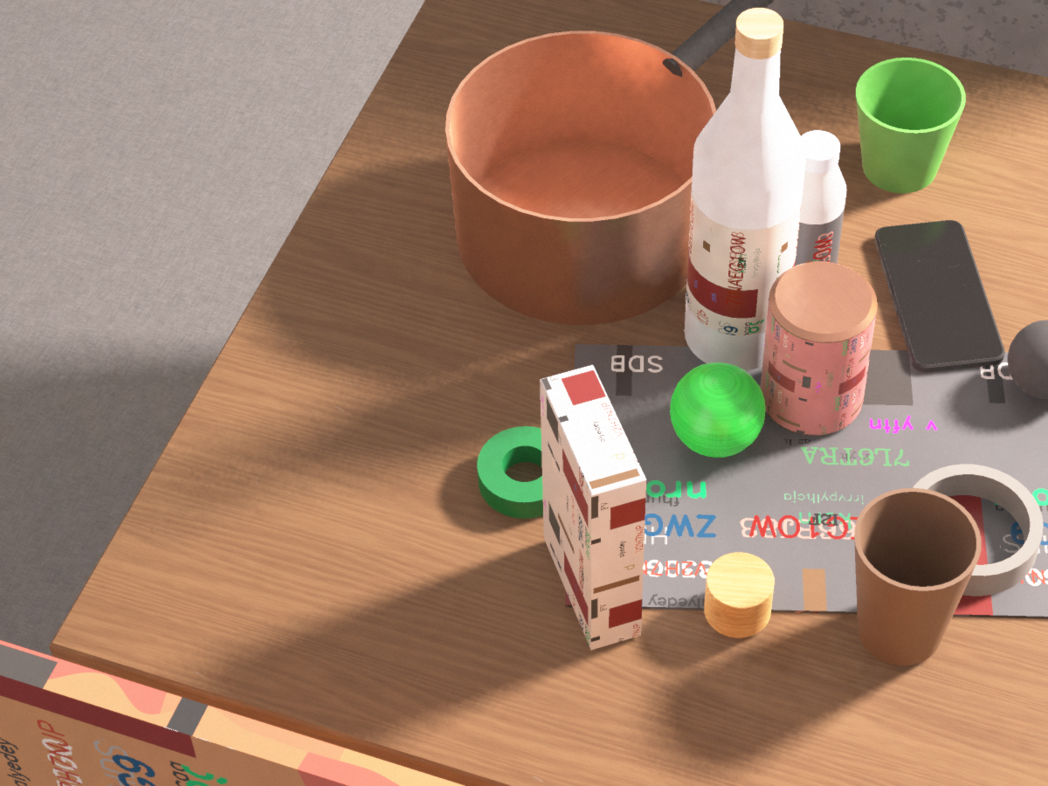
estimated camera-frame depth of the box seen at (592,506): 1.37 m
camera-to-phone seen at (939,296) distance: 1.68 m
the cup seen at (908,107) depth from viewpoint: 1.77 m
